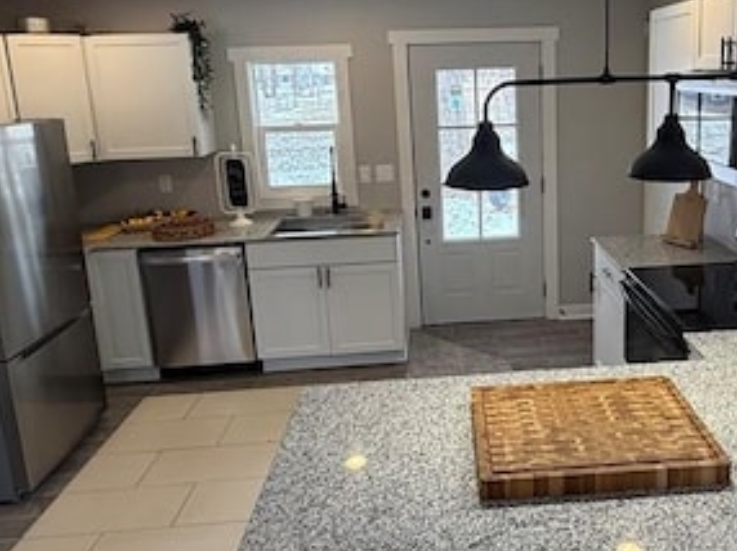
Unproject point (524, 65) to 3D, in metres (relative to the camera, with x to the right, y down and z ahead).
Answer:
(1.07, -1.43, 4.16)

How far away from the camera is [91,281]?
167 inches

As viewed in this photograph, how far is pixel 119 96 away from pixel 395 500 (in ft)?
11.2

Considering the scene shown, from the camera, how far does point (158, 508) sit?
3220mm

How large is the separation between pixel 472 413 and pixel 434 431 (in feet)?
0.36

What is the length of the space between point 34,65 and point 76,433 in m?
2.06

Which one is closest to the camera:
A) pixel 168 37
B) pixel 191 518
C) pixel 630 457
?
pixel 630 457

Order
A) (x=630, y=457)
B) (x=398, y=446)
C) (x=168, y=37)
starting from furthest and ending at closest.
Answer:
(x=168, y=37) → (x=398, y=446) → (x=630, y=457)

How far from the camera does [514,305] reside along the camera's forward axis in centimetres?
471

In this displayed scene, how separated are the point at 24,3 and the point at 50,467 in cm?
280

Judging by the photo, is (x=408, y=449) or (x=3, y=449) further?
(x=3, y=449)

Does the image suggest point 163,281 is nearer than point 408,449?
No

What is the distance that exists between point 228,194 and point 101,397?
4.51 feet

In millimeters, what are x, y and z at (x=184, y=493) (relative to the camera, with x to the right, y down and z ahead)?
(-761, 936, 3297)

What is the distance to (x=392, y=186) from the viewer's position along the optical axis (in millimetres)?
4537

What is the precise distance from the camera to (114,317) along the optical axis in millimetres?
4305

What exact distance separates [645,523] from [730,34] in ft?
5.98

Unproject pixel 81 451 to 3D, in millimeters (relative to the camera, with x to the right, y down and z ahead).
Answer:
(-1363, 838, 3771)

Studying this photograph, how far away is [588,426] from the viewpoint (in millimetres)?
1611

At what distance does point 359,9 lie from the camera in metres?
4.17

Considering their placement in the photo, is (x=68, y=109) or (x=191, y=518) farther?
(x=68, y=109)

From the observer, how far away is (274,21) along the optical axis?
4.26 metres

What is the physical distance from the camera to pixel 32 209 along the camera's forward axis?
3386mm
